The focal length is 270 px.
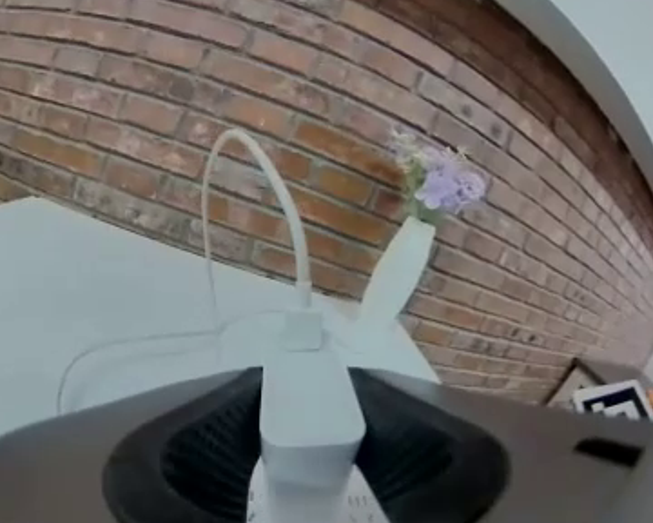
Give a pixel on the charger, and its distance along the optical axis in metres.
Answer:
(309, 394), 0.094 metres

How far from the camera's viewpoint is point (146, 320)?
28.4 cm

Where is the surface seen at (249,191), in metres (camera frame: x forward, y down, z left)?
(0.458, -0.123, 0.136)

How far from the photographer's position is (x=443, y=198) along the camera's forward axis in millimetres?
372

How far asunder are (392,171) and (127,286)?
475 mm

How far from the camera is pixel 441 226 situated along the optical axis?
1.814 ft

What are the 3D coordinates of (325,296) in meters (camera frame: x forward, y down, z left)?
(0.552, 0.072, 0.002)

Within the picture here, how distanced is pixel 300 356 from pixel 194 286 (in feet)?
1.126

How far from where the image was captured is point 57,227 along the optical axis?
334 millimetres

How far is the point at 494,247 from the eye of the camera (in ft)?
1.972

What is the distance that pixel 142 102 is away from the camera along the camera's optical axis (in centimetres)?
36.4

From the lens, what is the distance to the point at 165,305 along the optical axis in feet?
1.061

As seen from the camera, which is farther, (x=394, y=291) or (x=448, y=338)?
(x=448, y=338)

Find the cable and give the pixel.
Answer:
(300, 249)

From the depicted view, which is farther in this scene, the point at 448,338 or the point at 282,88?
the point at 448,338

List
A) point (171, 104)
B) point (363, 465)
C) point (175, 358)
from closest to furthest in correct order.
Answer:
1. point (363, 465)
2. point (175, 358)
3. point (171, 104)

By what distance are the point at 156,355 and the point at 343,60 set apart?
516 mm

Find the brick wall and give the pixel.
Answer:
(86, 6)

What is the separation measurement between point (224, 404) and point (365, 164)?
0.469 meters

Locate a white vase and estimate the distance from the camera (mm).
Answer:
(399, 264), 448 mm

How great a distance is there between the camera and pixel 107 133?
14.55 inches
